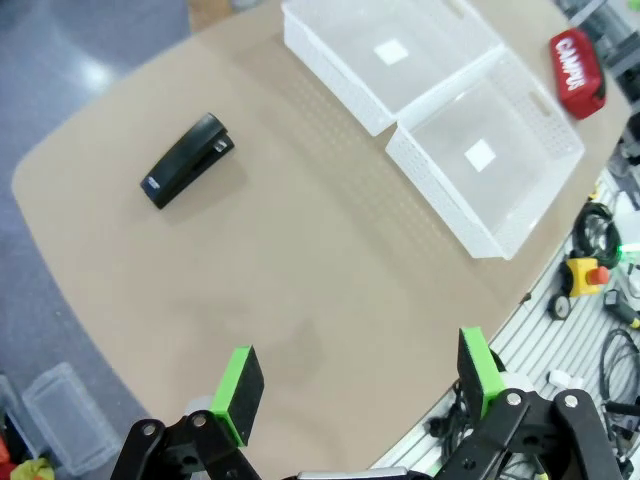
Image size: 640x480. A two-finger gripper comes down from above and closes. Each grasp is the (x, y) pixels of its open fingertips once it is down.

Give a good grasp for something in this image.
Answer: [[165, 141], [206, 182]]

